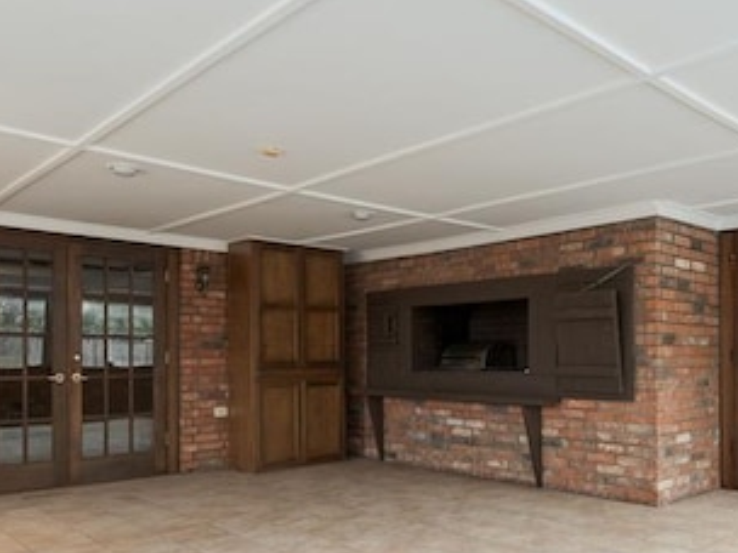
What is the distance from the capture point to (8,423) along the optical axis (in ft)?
20.0

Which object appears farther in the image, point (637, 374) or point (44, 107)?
point (637, 374)

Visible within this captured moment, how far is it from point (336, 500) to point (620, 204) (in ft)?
10.4

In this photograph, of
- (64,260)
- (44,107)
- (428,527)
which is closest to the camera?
(44,107)

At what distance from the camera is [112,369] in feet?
21.9

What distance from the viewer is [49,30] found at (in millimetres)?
2798

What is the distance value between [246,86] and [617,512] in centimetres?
371

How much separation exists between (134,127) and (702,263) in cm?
438

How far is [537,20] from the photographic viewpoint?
2.54m

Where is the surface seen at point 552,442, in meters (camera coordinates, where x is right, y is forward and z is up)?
(1.57, 5.72, -1.42)

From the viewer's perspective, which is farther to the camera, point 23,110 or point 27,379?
point 27,379

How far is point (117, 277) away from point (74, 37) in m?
4.27

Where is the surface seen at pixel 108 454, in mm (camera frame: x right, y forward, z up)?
(-2353, 6570, -1662)

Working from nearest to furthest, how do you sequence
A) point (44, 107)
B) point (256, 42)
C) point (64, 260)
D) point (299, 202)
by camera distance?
point (256, 42) → point (44, 107) → point (299, 202) → point (64, 260)

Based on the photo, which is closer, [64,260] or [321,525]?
[321,525]

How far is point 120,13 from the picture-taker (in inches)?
104

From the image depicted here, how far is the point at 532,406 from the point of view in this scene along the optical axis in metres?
5.80

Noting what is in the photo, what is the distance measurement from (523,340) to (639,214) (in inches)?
77.3

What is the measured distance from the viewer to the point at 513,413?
20.2ft

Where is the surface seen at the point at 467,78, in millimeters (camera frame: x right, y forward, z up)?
(431, 3051, 819)

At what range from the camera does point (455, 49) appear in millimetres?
2777

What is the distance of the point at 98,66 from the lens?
3100 mm

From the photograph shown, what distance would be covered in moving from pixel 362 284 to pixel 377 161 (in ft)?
12.2
